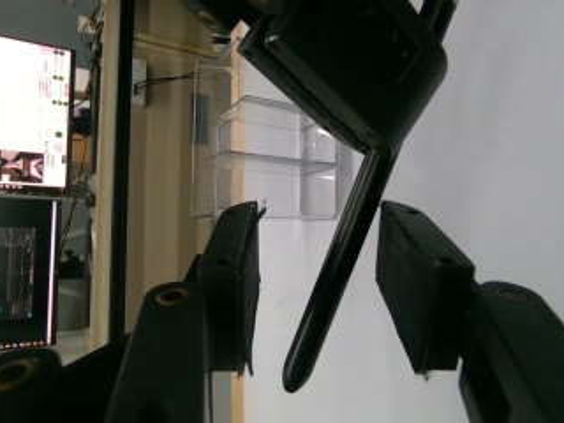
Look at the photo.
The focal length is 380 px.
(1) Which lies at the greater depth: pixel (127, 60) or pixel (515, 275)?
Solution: Pixel (127, 60) sits farther back.
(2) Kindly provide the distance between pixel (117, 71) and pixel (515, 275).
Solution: Around 47.7 inches.
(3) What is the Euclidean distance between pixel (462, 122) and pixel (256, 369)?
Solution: Looks like 13.4 inches.
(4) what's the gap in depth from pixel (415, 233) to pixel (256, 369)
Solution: Just about 13.5 inches.
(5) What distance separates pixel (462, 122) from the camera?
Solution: Maybe 8.1 inches.
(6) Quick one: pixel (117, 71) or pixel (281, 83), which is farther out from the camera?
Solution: Pixel (117, 71) is more distant.
